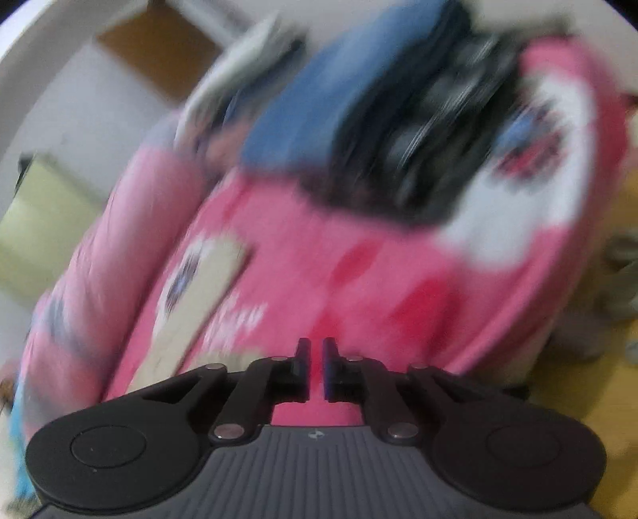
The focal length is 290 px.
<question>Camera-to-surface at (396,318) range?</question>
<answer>6.8 inches.</answer>
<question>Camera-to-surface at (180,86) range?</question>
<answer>70.3 inches.</answer>
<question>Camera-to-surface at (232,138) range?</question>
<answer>16.1 inches.</answer>
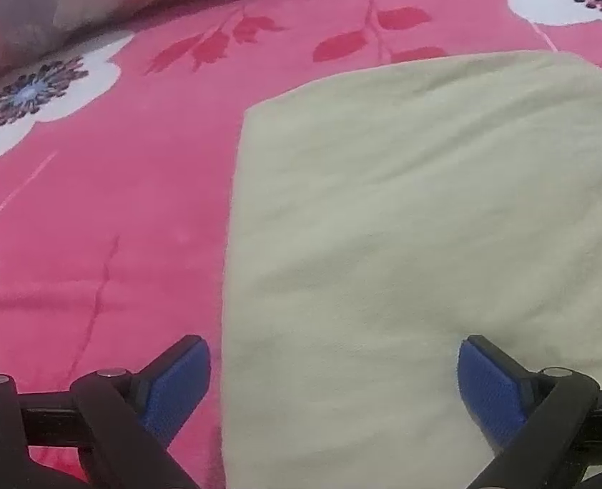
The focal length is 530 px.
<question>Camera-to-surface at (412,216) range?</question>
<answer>7.3 inches.</answer>
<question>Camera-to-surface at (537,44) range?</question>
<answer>13.9 inches.</answer>
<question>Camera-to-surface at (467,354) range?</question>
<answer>4.9 inches.</answer>
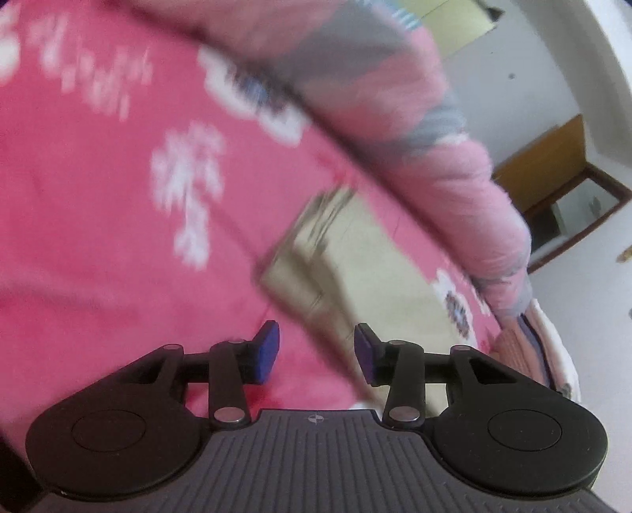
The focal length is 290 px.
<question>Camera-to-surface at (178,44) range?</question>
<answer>12.5 inches.</answer>
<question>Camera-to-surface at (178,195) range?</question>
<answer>8.1 inches.</answer>
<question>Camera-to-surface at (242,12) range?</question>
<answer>12.3 inches.</answer>
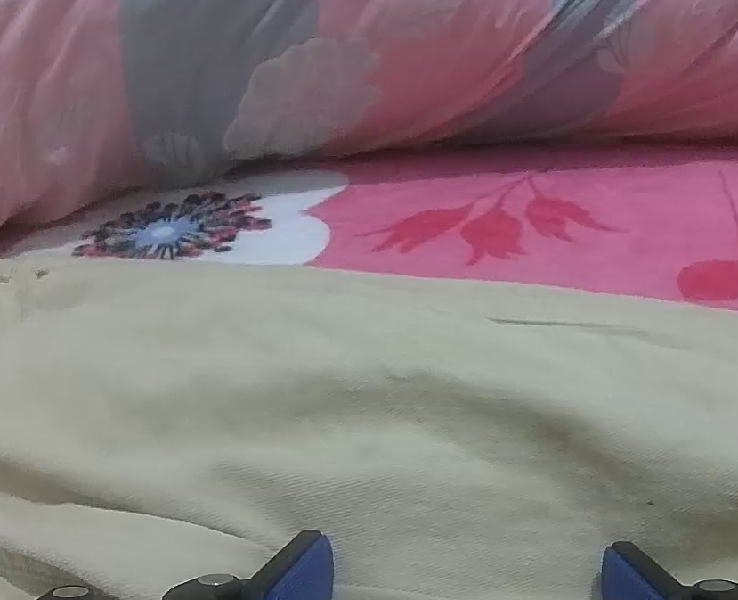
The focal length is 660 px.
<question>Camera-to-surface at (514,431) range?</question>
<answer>6.0 inches.</answer>
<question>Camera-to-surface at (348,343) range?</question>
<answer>7.5 inches.</answer>
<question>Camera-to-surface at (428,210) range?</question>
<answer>15.8 inches.</answer>
